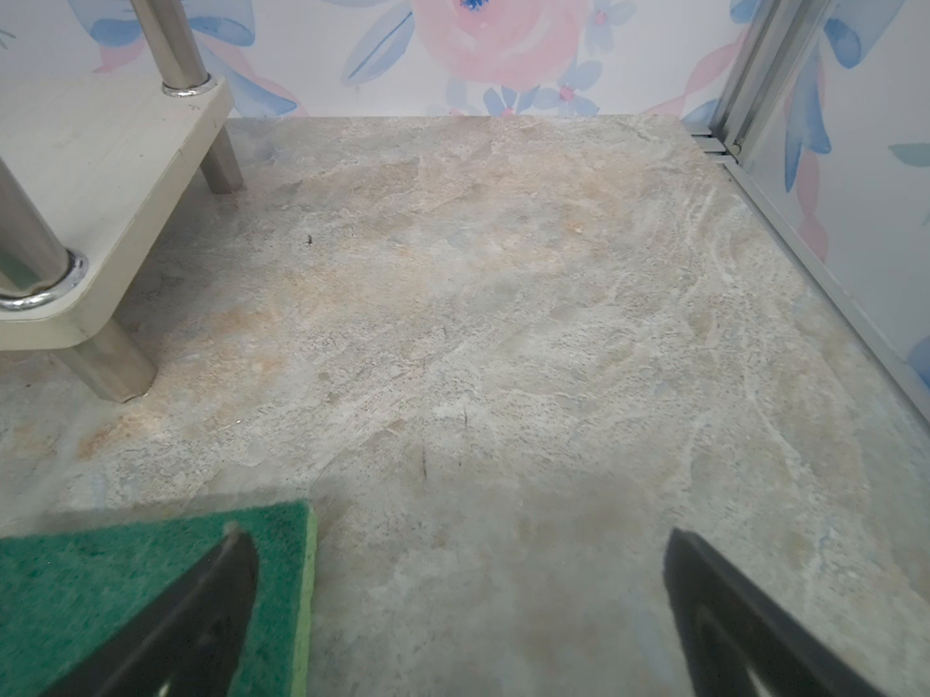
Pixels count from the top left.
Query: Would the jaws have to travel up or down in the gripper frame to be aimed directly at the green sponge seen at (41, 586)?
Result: down
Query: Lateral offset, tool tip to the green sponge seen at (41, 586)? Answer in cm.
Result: 13.8 cm to the left
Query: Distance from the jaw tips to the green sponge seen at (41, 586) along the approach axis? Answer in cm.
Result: ~3.0 cm
